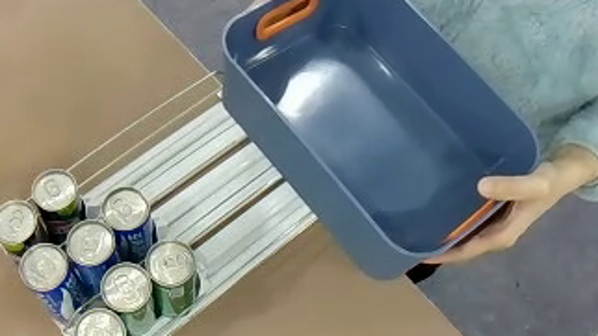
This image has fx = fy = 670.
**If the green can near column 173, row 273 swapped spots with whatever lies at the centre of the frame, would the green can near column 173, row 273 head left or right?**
right

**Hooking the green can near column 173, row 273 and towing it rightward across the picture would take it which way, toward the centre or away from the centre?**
toward the centre

